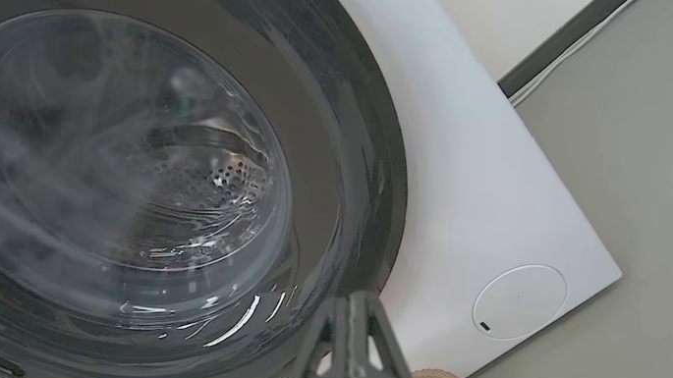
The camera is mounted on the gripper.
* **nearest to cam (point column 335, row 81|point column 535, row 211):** point column 335, row 81
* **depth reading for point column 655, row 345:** 0.471 m
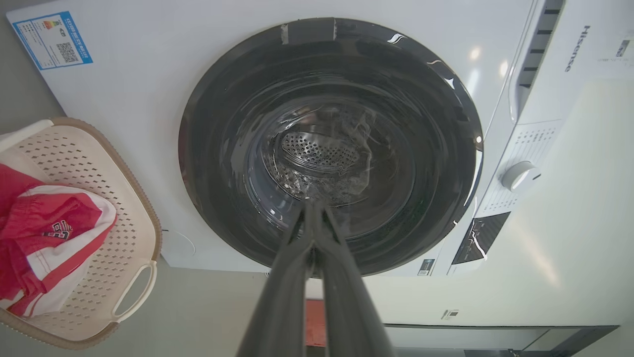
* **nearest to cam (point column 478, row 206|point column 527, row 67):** point column 527, row 67
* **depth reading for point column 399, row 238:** 0.497 m
